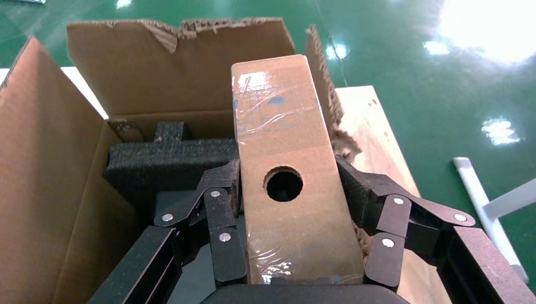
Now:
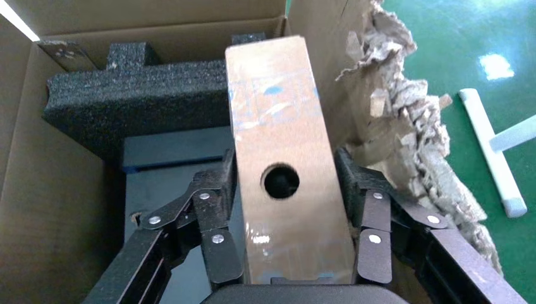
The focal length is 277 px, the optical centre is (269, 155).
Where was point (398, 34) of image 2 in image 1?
[350, 145]
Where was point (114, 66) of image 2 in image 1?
[159, 139]
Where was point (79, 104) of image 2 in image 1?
[132, 167]
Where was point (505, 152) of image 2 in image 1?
[501, 219]
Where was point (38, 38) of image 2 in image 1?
[108, 117]
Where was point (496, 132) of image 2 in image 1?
[490, 198]
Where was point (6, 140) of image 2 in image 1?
[80, 193]
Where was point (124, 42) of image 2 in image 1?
[168, 121]
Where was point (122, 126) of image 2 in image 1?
[158, 184]
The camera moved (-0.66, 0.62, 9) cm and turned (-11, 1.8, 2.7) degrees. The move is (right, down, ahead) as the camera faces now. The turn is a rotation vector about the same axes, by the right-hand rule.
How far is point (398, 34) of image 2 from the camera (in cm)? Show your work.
Same point in image 1: (350, 145)
Lens distortion: small
With the camera's turn undone = (350, 145) rotated by (11, -1.8, -2.7) degrees = (341, 87)
Shift in x = 341 − 398 = -57 px
Pixels from centre = 341 − 269 = 72 px
Depth = (focal length × move right − pixels from centre × move ahead) / shift = (277 × (-0.66) − 72 × 9) / (-57) = (-182.82 − 648) / (-57) = -830.82 / (-57) = 14.6 cm
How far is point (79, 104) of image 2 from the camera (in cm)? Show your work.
Same point in image 1: (132, 167)
Lens distortion: small
With the camera's turn undone = (132, 167) rotated by (11, -1.8, -2.7) degrees = (119, 120)
Shift in x = 119 − 79 = 40 px
Pixels from centre = 119 − 269 = -150 px
Depth = (focal length × move right − pixels from centre × move ahead) / shift = (277 × (-0.66) − (-150) × 9) / 40 = (-182.82 − (-1350)) / 40 = 1167.18 / 40 = 29.2 cm
